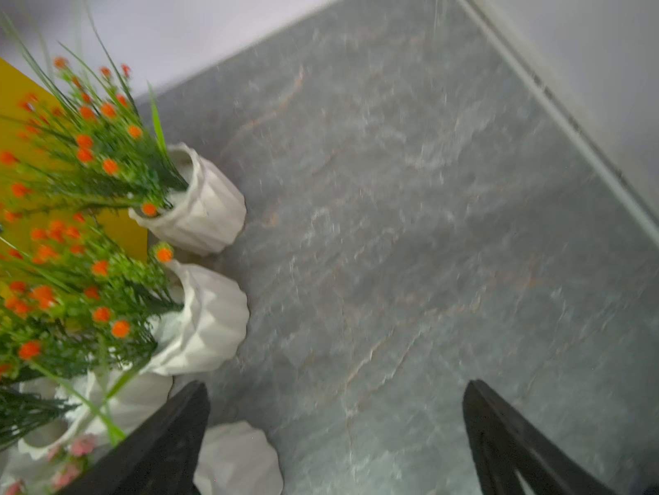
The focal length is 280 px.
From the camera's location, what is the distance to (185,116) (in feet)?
1.386

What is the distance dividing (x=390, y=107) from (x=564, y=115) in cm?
17.4

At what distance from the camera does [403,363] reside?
23.9 centimetres

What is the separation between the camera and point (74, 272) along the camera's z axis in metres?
0.163

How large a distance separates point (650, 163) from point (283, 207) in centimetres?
34.2

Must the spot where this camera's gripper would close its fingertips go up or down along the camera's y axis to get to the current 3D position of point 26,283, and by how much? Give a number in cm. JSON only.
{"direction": "up", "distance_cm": 2.8}

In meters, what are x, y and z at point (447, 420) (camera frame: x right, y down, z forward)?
(0.093, 0.126, 0.219)

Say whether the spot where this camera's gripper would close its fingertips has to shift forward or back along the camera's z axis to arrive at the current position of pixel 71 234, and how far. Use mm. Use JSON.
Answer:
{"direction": "forward", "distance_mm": 56}

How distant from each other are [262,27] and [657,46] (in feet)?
1.532

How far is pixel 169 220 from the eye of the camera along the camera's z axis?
0.841 ft

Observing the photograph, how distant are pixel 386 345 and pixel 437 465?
86mm

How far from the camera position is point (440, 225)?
26.7 cm

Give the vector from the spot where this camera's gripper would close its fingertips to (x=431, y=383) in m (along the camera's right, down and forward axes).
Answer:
(0.082, 0.055, 0.133)

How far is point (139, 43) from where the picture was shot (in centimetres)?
42.6

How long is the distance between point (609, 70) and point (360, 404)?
0.361m

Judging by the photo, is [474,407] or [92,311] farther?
[92,311]

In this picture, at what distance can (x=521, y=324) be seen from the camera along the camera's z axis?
0.737 feet

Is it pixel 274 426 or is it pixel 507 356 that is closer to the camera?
pixel 507 356

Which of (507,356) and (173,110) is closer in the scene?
(507,356)

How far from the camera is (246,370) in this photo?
0.276 meters

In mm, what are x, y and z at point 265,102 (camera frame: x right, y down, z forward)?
(-90, -190, 387)

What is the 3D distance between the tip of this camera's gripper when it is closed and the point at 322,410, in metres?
0.172

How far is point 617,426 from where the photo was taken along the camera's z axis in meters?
0.192

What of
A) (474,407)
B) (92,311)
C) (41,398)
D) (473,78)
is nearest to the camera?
(474,407)

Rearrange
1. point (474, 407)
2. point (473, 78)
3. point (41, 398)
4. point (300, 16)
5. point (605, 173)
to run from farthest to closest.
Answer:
point (300, 16) → point (473, 78) → point (605, 173) → point (41, 398) → point (474, 407)

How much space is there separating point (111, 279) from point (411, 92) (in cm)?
33.7

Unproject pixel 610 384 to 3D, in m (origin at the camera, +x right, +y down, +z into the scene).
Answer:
(0.203, 0.092, 0.199)
